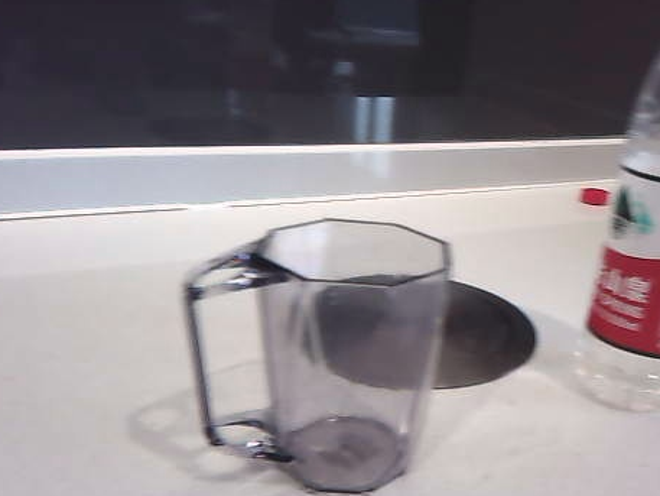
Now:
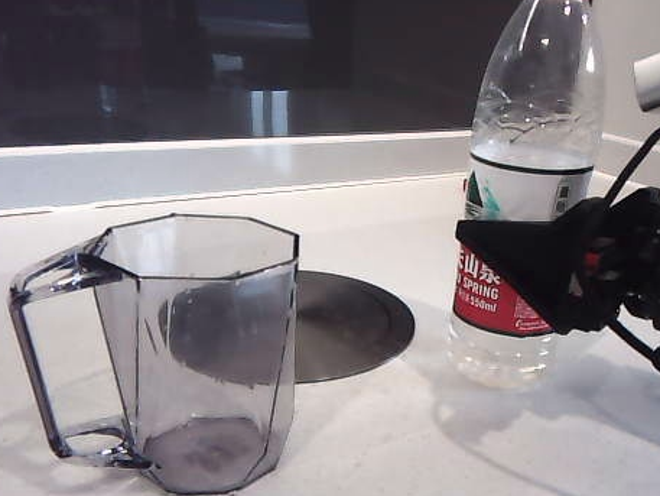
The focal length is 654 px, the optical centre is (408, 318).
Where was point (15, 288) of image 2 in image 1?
[188, 284]
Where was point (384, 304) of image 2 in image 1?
[505, 314]
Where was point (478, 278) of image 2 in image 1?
[619, 295]
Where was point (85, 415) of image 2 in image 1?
[226, 406]
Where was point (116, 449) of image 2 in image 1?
[263, 441]
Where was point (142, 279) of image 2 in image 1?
[305, 281]
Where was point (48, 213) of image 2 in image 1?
[185, 210]
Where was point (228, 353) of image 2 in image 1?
[375, 357]
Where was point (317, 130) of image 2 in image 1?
[429, 137]
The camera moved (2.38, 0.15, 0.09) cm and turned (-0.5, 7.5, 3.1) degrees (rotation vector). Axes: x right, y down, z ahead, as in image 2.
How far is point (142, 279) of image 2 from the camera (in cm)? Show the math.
Same point in image 1: (305, 281)
Lens distortion: small
Without the rotation = (305, 281) rotated by (0.5, -7.5, -3.1) degrees = (213, 282)
Disparity in x = 213 − 142 = 71 px
Pixels from centre = 213 − 408 = -195 px
Depth = (focal length × move right − pixels from centre × move ahead) / disparity = (654 × 2.38 − (-195) × 0.09) / 71 = (1556.52 − (-17.55)) / 71 = 1574.07 / 71 = 22.2 cm
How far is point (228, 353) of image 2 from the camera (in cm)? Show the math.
Same point in image 1: (375, 357)
Lens distortion: small
Without the rotation = (375, 357) rotated by (0.5, -7.5, -3.1) degrees = (290, 356)
Disparity in x = 290 − 228 = 62 px
Pixels from centre = 290 − 408 = -118 px
Depth = (focal length × move right − pixels from centre × move ahead) / disparity = (654 × 2.38 − (-118) × 0.09) / 62 = (1556.52 − (-10.62)) / 62 = 1567.14 / 62 = 25.3 cm
